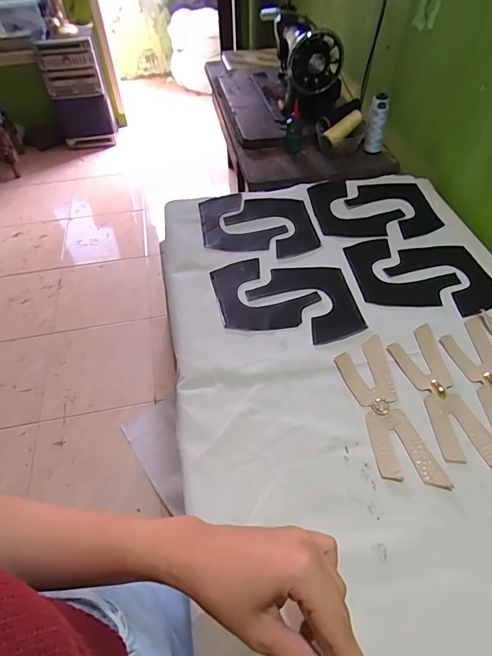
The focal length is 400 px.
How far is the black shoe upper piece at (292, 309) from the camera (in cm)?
71.0
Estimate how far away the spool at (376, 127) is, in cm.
98.8
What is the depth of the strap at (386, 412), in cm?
56.1
